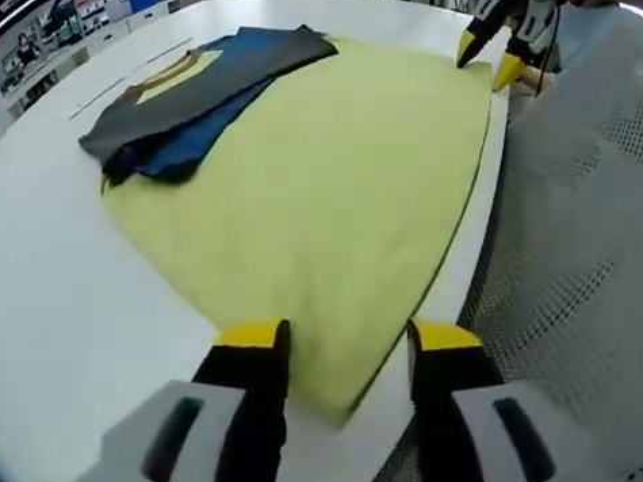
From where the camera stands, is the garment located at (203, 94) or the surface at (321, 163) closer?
The surface at (321, 163).

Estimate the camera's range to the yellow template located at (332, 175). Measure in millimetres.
181 mm.

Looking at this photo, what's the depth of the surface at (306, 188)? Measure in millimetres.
176 mm.

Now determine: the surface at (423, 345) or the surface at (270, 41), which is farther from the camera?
The surface at (270, 41).

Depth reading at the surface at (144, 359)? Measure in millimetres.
123 mm.

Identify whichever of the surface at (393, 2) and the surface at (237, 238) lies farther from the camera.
The surface at (393, 2).

